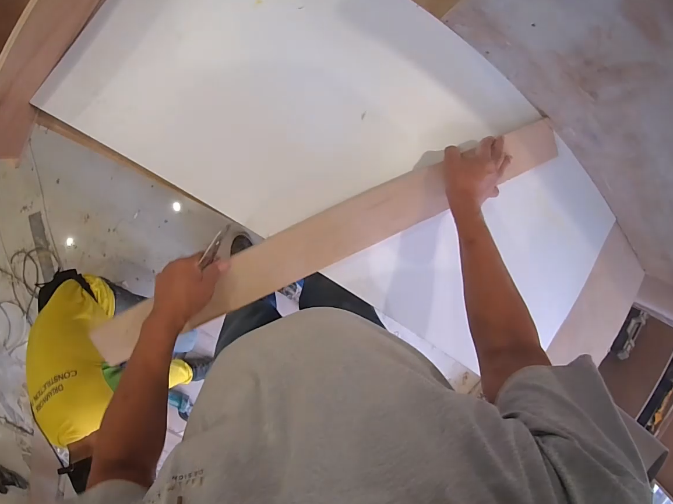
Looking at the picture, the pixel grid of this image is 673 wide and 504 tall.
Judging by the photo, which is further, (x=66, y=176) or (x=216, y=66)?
(x=66, y=176)

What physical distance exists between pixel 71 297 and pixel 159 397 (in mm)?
746

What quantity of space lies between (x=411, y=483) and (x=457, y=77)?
616 mm

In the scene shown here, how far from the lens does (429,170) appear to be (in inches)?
23.41

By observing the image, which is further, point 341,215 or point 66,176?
point 66,176

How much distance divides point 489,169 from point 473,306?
0.208m

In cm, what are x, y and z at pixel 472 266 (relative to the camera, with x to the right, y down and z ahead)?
(18.6, 1.7, 46.5)

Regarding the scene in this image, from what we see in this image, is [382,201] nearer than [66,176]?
Yes

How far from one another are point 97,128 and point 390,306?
57.7 cm

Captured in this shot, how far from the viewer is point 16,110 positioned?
373mm

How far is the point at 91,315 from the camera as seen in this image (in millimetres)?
849

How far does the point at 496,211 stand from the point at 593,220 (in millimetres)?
276

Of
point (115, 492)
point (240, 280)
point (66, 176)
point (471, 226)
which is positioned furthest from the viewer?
point (66, 176)

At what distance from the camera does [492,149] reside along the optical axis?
533 mm

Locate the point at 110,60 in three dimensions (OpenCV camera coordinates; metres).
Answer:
(-0.356, -0.332, 0.444)

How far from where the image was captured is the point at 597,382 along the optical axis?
0.847ft

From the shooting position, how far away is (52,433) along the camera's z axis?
636mm

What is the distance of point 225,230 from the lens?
50.2 cm

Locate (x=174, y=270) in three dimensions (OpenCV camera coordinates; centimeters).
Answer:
(-21.9, 2.4, 45.2)

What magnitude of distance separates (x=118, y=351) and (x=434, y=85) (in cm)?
72.3

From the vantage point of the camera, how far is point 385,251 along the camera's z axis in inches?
23.27

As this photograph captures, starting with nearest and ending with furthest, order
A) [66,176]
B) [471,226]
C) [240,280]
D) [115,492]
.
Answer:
[115,492]
[471,226]
[240,280]
[66,176]

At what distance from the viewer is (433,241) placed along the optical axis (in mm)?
609
